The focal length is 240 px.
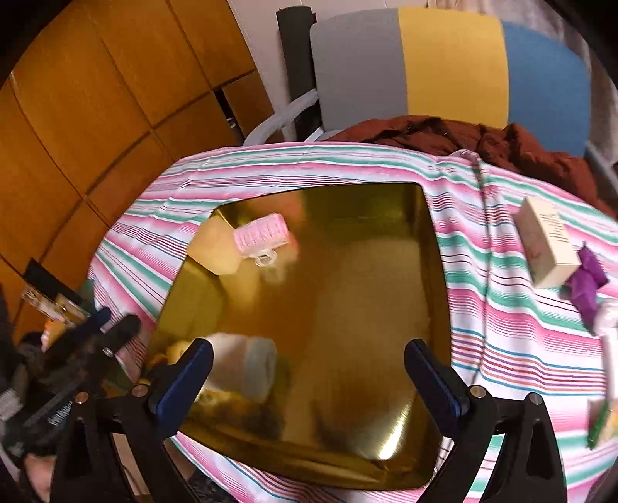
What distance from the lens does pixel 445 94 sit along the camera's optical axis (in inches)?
20.97

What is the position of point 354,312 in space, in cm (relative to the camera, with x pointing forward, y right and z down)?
(22.4, 4.5, 3.9)

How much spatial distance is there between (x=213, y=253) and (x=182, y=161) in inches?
25.42

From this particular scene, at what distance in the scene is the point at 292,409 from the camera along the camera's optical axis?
0.186 m

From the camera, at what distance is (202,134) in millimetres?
905

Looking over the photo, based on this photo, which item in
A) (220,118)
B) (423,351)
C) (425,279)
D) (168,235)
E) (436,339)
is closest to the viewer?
(423,351)

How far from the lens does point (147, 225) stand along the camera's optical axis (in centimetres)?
48.6

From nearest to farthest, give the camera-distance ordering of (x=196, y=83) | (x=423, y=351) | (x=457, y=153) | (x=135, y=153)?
(x=423, y=351)
(x=457, y=153)
(x=135, y=153)
(x=196, y=83)

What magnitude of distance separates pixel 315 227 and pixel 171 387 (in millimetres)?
260

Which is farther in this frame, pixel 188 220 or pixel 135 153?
pixel 135 153

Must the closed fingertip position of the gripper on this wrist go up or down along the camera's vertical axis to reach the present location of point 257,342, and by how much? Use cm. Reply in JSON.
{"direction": "down", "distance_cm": 2.2}

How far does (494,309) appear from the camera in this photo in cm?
17.5

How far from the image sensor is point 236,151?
553 millimetres

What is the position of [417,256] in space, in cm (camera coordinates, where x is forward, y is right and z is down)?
(23.6, 11.7, -1.6)

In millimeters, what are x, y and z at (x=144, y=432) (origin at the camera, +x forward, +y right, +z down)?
(45, -48, 47)

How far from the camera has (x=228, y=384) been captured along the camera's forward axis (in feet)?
0.557

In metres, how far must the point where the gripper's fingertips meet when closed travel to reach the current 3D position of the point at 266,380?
0.076

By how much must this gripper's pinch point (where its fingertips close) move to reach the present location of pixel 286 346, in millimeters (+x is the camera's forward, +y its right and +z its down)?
(94, -21, 37)

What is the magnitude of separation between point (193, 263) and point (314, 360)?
186mm

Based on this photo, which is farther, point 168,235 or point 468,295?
point 168,235

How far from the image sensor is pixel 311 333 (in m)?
0.224

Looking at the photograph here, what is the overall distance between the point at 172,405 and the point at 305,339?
0.541 ft

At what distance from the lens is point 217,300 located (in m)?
0.283

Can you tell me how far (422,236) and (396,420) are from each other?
0.607 feet

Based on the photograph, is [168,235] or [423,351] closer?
[423,351]

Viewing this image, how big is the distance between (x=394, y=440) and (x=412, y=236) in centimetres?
21.1

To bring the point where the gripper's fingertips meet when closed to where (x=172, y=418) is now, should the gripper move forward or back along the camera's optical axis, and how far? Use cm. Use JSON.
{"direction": "back", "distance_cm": 6.6}
